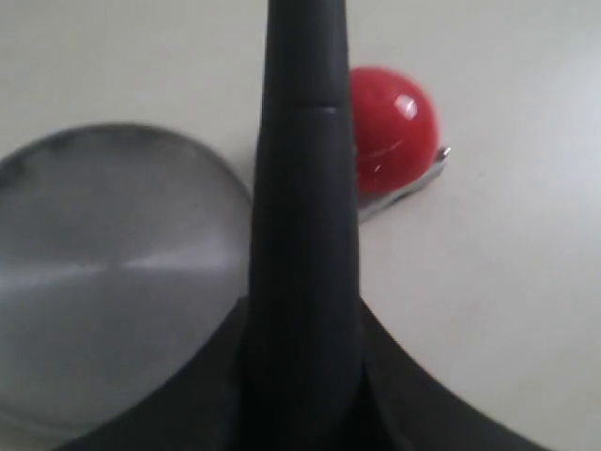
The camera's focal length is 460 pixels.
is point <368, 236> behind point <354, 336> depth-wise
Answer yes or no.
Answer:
yes
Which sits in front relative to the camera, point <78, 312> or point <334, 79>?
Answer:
point <334, 79>
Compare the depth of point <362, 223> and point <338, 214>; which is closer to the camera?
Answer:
point <338, 214>
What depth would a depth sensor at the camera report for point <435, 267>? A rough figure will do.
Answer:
304 mm
